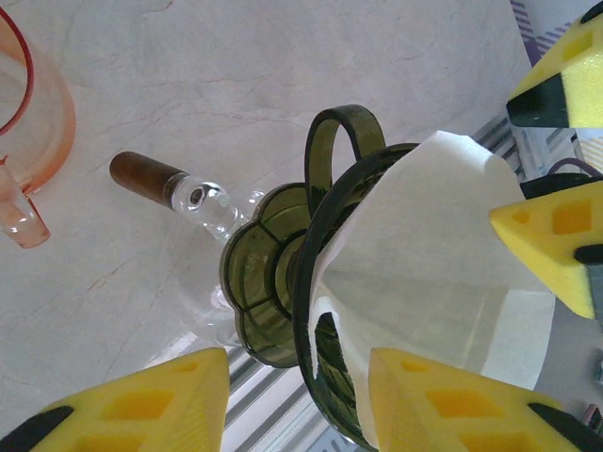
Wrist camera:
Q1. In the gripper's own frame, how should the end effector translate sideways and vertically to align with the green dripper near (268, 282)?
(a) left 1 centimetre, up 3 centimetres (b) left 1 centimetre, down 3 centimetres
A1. b

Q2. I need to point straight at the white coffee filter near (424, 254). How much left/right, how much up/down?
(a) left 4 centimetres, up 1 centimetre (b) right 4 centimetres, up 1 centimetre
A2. b

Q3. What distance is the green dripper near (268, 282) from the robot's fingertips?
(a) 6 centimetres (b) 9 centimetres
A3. b

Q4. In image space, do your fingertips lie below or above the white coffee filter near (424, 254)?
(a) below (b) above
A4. a

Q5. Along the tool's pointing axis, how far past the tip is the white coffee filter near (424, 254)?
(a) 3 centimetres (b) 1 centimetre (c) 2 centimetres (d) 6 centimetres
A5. a

